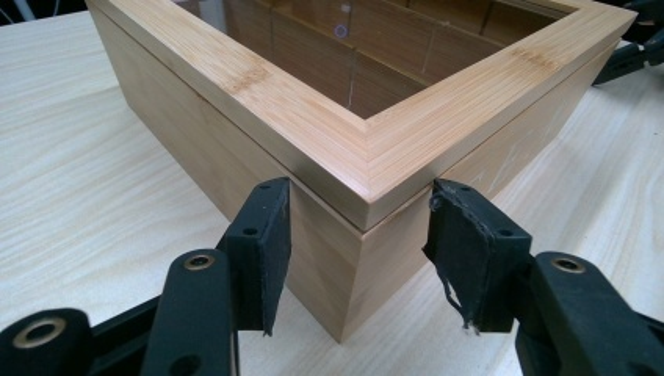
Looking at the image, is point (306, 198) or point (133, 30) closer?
point (306, 198)

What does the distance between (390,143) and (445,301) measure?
0.338 ft

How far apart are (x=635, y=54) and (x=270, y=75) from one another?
33.5 centimetres

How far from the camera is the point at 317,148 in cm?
9.0

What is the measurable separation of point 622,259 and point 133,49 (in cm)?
28.5

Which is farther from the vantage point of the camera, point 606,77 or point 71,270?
point 606,77

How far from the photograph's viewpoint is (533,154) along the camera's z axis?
0.735ft

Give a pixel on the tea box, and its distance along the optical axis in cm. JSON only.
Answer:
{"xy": [345, 168], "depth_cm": 8.5}

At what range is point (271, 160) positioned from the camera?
0.103m

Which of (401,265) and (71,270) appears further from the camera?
(71,270)

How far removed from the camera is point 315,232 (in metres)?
0.102

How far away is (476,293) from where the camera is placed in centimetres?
7.6

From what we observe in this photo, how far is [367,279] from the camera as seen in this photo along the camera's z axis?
0.106 m

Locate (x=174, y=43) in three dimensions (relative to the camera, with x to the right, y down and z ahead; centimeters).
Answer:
(-6.3, -5.8, 13.5)

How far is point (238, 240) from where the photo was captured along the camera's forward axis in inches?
2.78

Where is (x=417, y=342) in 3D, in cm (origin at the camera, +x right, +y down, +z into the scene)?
(3.7, 6.8, 14.9)

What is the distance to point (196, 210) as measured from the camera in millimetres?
190
